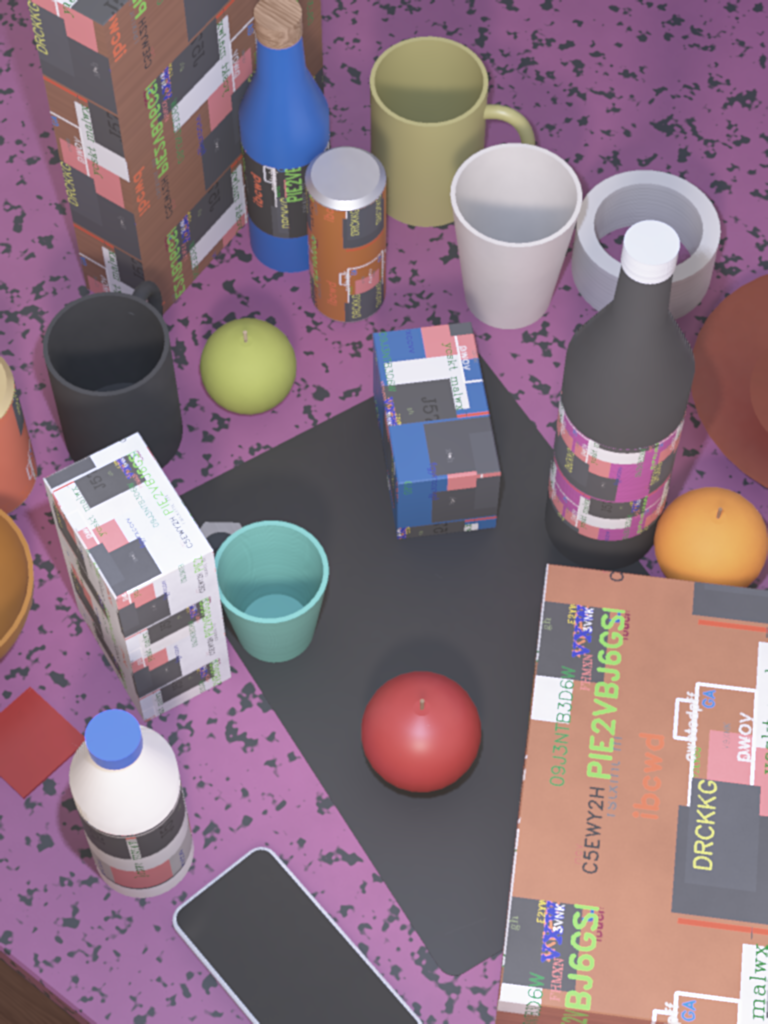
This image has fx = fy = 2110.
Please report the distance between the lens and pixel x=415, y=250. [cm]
151

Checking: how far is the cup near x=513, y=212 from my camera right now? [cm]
147

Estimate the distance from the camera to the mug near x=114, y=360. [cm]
142

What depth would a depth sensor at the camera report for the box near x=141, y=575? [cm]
119

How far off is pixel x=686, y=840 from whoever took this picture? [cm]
123

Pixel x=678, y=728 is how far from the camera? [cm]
126

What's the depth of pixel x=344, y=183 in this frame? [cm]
137

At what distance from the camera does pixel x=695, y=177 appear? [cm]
154

